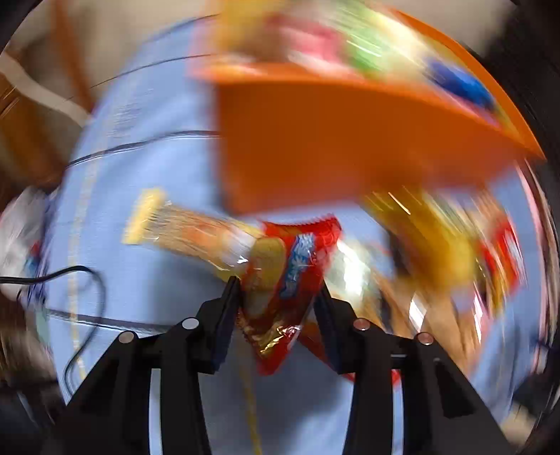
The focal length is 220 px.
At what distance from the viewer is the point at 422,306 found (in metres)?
0.12

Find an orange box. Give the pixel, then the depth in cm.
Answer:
(315, 144), 8.7 cm

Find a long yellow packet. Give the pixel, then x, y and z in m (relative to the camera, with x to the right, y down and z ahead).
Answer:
[186, 226], at (-0.064, -0.001, 0.141)

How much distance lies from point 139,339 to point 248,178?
89mm

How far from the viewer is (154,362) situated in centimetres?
6.2

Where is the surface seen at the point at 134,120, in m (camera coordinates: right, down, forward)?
(-0.159, -0.118, 0.179)

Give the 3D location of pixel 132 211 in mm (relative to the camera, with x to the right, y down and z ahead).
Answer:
(-121, -13, 150)

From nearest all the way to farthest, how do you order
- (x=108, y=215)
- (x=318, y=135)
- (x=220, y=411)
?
(x=318, y=135), (x=220, y=411), (x=108, y=215)

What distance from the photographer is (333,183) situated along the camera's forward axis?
0.13 metres

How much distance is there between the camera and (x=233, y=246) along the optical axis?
0.466ft

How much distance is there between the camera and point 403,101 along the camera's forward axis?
2.48 inches

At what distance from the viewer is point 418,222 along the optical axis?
0.13m

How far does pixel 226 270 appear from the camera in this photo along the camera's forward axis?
0.457 ft

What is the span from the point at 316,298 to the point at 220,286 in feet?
0.24

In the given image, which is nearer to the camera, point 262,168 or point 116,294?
point 262,168

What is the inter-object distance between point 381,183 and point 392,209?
2.7cm

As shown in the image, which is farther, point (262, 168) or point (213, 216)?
point (213, 216)

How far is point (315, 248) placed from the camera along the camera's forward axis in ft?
0.29

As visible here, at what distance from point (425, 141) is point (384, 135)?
0.03 meters

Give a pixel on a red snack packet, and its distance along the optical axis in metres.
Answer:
[293, 276], 0.088 metres
